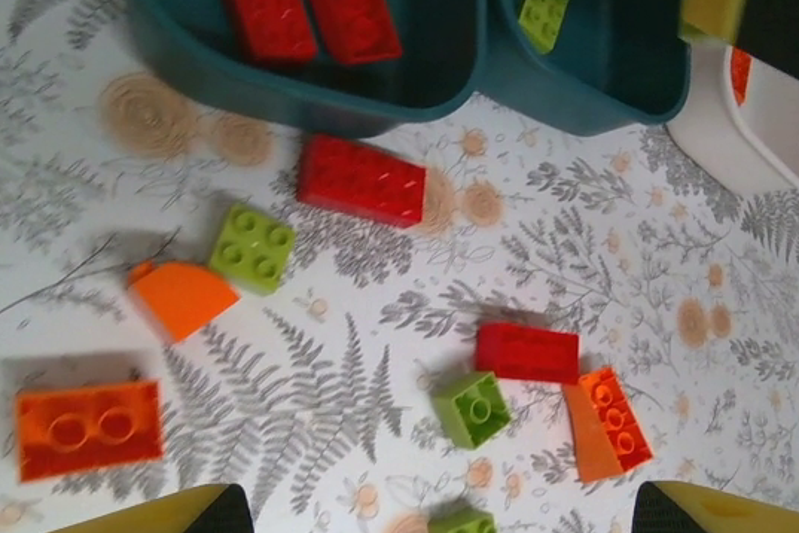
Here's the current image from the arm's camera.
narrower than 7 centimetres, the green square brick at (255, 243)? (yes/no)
yes
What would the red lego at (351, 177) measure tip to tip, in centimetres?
6.6 centimetres, roughly.
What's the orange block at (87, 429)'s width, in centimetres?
Looks like 3.0 centimetres.
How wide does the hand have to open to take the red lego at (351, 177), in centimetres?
3.5 centimetres wide.
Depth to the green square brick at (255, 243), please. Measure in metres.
0.261 metres, roughly.
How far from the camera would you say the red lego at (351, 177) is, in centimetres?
About 28.9 centimetres.
